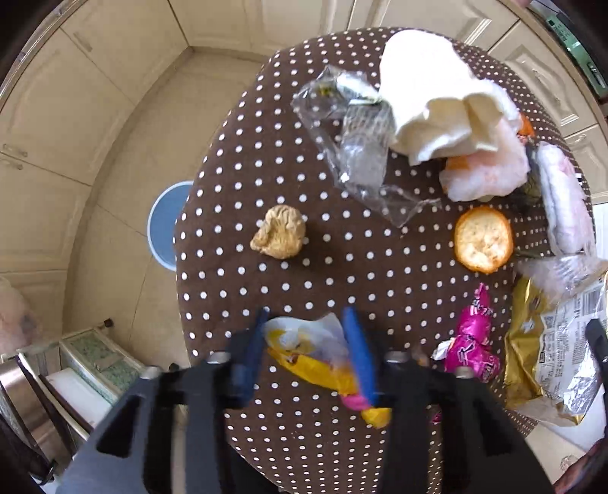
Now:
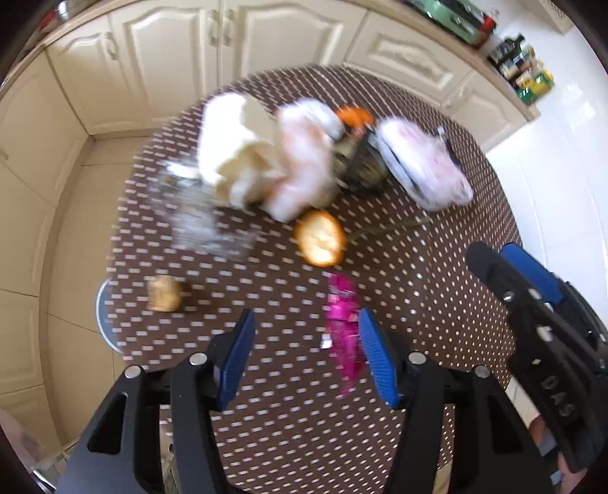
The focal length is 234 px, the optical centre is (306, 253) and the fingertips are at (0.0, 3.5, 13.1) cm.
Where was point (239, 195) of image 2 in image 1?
[432, 147]
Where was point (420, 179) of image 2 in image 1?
[566, 224]
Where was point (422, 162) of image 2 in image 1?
[573, 207]
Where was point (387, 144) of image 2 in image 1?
[546, 170]
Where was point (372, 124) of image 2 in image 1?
[534, 141]
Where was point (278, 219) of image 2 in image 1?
[452, 196]
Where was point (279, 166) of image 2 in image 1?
[495, 139]
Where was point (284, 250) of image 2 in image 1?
[436, 232]
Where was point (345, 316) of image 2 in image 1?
[480, 336]
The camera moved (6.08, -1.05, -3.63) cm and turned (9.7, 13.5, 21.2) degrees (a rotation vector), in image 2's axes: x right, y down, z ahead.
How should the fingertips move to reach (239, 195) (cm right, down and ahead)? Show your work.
Match in image 1: (432, 147)
Lens distortion: too large to triangulate
Depth ~ 14.4 cm
Right of the camera ~ -4.3 cm
Down from the camera ~ -3.7 cm
Offset = (right, down, depth) - fingertips = (-4.3, -3.7, 14.4) - (0.0, 3.5, 13.1) = (-4.3, -7.2, 1.3) cm
Is that point where the fingertips would close? no
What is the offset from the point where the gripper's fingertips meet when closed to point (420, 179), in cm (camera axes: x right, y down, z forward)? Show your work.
Match in image 1: (566, 224)
Lens distortion: too large to triangulate
Depth ~ 19.4 cm
Right of the camera ~ 10.8 cm
Down from the camera ~ -7.0 cm
Offset = (right, down, depth) - fingertips = (10.8, -7.0, 19.4) - (0.0, 3.5, 13.1) = (10.8, -10.5, 6.3) cm
Is that point where the fingertips would close? no
